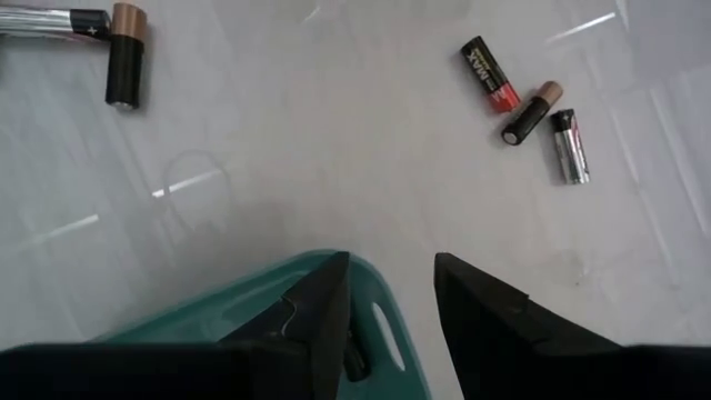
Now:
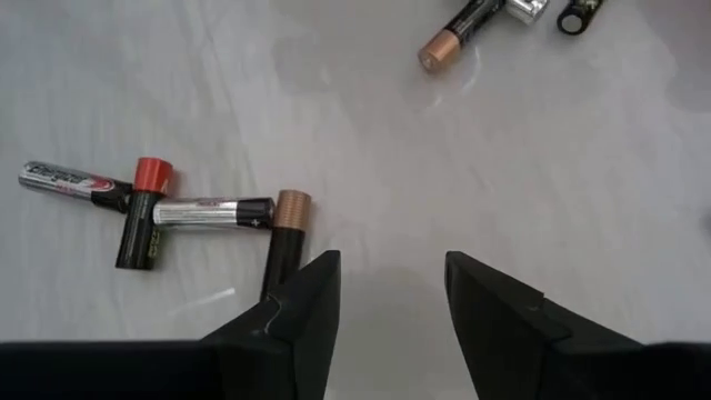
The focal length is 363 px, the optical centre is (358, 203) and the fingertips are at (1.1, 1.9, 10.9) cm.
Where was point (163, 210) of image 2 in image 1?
out of view
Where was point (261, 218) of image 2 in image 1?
[98, 28]
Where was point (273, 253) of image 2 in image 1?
[114, 60]
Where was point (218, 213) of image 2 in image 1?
[51, 20]
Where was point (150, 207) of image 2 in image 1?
out of view
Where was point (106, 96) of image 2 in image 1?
out of view
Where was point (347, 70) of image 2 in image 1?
out of view
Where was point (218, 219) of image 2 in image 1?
[52, 26]
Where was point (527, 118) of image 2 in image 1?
out of view
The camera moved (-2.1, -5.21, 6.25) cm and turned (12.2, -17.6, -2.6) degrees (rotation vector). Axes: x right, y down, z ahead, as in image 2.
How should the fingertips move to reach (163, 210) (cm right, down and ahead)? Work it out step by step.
In image 1: out of view, so can't triangulate
Depth by eye ≈ 14.8 cm
Right of the camera = (x - centre x) · depth / focal length = (163 - 358) · 14.8 / 363 = -8.0 cm
Down from the camera = (y - centre y) · depth / focal length = (210 - 203) · 14.8 / 363 = 0.3 cm
Offset = (right, down, depth) - fingertips = (-8.0, 0.3, 14.8) - (1.1, 1.9, 10.9) = (-9.1, -1.6, 3.9) cm
Between the fingers? no
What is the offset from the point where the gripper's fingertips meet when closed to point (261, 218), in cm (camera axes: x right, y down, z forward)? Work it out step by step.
In image 1: (98, 28)
Lens distortion: small
Without the rotation = (98, 28) rotated by (-12.2, 17.6, 2.6) degrees = (256, 126)
Shift in y = 126 - 218 = -92 px
Pixels from centre = 126 - 203 = -77 px
Depth = (focal length · move down - pixels from centre · move ahead) / shift = (363 · (-5.21) - (-77) · 6.25) / (-92) = (-1891.23 - (-481.25)) / (-92) = -1409.98 / (-92) = 15.3 cm
Right of the camera = (x - centre x) · depth / focal length = (261 - 358) · 15.3 / 363 = -4.1 cm
Down from the camera = (y - centre y) · depth / focal length = (218 - 203) · 15.3 / 363 = 0.6 cm
Offset = (right, down, depth) - fingertips = (-4.1, 0.6, 15.3) - (1.1, 1.9, 10.9) = (-5.2, -1.3, 4.4) cm
Between the fingers? no
